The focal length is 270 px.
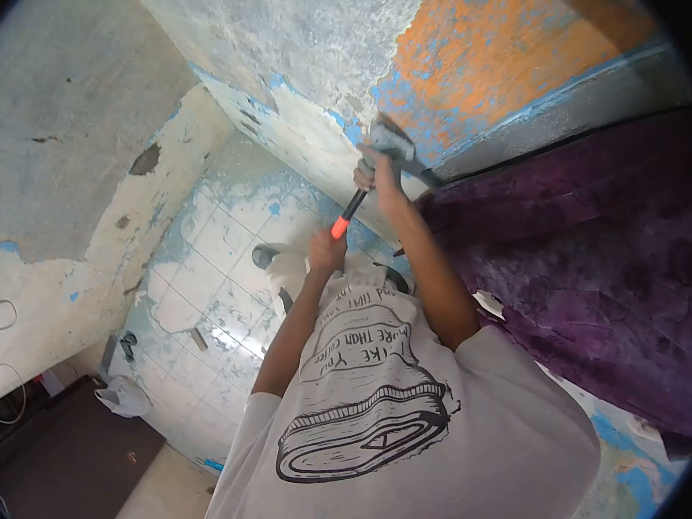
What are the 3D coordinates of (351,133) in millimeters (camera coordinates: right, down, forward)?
(15, -274, 535)

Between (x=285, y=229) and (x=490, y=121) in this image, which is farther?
(x=285, y=229)

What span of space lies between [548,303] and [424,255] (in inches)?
13.45

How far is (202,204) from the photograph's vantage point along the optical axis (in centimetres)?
139.2

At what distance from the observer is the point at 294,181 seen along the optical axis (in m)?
1.452

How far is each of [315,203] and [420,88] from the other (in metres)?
1.230

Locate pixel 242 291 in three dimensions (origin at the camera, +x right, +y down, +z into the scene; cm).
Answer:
(-60.2, 18.4, 146.8)

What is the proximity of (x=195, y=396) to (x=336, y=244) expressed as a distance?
1.675 m

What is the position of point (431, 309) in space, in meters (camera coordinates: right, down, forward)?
(0.141, 0.080, 0.417)

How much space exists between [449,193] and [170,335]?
1.765 metres

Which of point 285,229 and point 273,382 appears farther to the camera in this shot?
point 285,229

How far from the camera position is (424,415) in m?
0.207

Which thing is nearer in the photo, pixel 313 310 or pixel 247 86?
pixel 313 310

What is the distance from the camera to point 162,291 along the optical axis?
1407 millimetres

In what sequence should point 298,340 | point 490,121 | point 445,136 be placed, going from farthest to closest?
1. point 298,340
2. point 445,136
3. point 490,121

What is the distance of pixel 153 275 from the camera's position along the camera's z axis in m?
1.375

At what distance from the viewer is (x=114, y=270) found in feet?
3.336

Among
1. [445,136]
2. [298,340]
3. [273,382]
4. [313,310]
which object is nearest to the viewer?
[445,136]

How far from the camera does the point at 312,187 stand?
4.753 ft

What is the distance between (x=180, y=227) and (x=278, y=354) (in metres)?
1.373

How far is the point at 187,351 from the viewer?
1.449m

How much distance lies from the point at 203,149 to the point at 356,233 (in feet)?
3.242

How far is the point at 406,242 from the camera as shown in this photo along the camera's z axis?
436 millimetres
